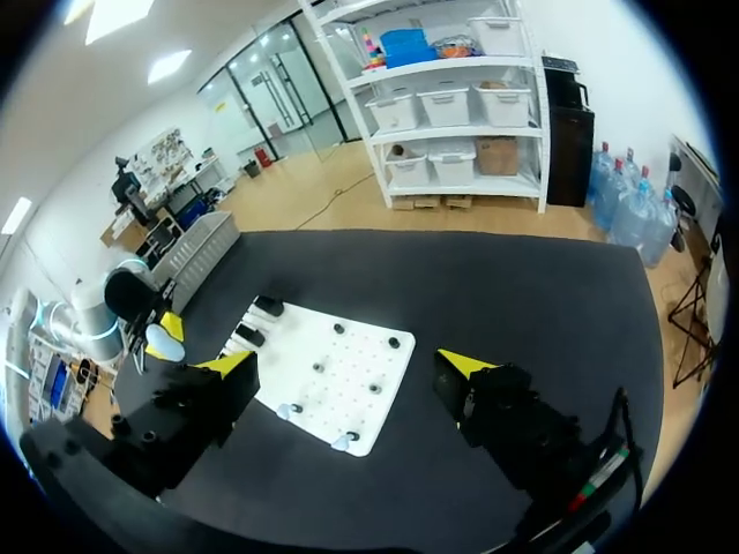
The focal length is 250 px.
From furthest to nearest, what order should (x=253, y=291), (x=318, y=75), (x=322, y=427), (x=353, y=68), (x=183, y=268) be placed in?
(x=318, y=75) → (x=353, y=68) → (x=183, y=268) → (x=253, y=291) → (x=322, y=427)

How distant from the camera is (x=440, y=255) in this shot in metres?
0.355

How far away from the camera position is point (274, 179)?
11.147 ft

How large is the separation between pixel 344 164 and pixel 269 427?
293.2cm

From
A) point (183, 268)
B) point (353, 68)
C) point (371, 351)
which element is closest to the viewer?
point (371, 351)

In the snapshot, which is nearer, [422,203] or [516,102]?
[516,102]

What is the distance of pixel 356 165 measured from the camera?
2.648m

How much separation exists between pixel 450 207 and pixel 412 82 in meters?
0.990

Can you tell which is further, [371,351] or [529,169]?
[529,169]

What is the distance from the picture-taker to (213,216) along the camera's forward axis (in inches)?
27.96

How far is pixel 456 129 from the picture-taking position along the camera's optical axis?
1150mm

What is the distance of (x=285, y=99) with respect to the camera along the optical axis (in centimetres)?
312.1

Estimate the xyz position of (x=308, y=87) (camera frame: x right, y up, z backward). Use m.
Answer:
(-0.659, 2.635, -2.771)

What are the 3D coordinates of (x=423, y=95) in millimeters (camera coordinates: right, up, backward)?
(381, 966, -1066)

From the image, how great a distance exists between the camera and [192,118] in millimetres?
3216

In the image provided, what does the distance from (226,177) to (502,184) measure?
4.492 meters

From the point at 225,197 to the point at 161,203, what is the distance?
2.116 metres

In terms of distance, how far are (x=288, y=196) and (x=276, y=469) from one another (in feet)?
9.176

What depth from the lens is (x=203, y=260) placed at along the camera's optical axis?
1.867ft

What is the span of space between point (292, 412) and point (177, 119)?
5090 mm

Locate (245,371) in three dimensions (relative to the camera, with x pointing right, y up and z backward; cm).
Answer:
(-4.5, -4.2, -8.8)

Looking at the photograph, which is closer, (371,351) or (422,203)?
(371,351)

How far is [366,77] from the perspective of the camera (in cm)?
108.9
